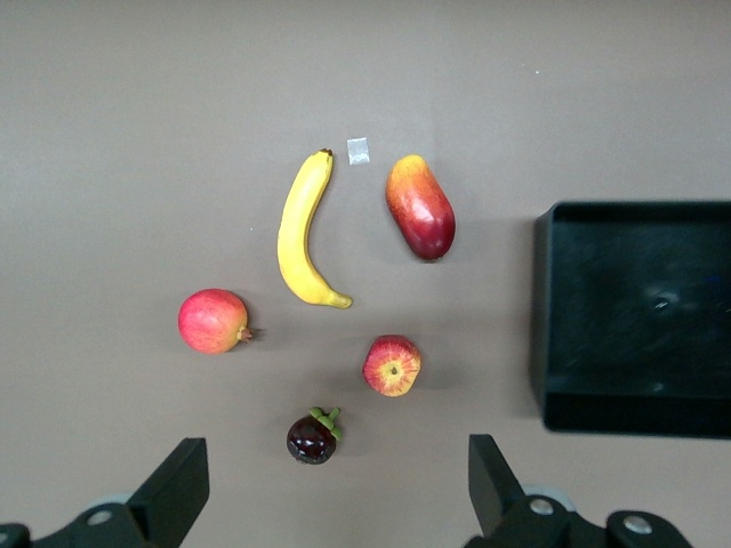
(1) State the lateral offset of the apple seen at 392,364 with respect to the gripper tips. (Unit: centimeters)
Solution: Approximately 3.6 cm right.
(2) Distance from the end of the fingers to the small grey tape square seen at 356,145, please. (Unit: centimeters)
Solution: The small grey tape square seen at 356,145 is 43.0 cm away.
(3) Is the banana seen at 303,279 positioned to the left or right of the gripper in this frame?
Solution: I'm going with left.
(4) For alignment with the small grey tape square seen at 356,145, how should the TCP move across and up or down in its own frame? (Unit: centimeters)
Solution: In the gripper frame, pointing the fingers straight at the small grey tape square seen at 356,145 calls for a shift of 0.5 cm left and 19.0 cm up.
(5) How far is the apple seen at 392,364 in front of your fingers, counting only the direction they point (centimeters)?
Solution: 33.4 cm in the pointing direction.
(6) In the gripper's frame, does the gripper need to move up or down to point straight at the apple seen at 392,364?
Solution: In the gripper frame, pointing straight at the apple seen at 392,364 requires the gripper to move down.
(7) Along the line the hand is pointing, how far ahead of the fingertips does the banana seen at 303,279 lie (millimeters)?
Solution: 364 mm forward.
